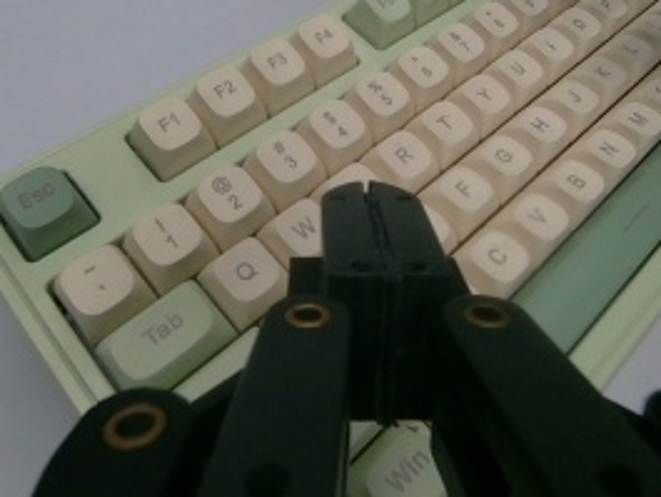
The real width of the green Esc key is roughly 18 millimeters.
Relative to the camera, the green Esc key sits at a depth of 130 millimeters.
